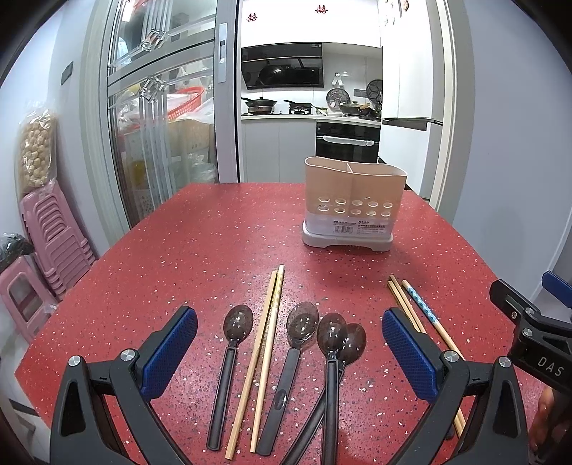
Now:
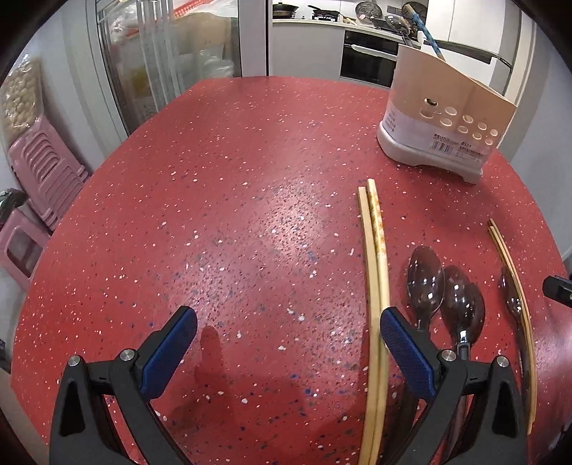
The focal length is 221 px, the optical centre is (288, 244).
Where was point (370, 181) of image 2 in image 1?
[281, 266]
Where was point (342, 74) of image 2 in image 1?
hidden
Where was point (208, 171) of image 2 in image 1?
[184, 263]
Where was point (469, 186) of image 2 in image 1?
[378, 254]
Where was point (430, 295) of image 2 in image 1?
[301, 329]
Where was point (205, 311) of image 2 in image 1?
hidden
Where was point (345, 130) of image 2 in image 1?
[279, 231]
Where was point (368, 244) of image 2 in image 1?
[267, 303]
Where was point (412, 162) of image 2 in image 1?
[323, 245]
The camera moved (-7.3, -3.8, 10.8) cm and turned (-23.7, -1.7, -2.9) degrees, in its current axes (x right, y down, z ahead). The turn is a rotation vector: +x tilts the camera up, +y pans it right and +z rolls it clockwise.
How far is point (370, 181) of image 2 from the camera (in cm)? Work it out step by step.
Match in image 1: (281, 266)
Lens distortion: too large to triangulate
Depth by eye ~ 18.0 cm
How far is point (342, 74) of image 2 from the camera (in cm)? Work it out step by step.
Match in image 1: hidden, so can't triangulate
Depth by eye ~ 140.8 cm
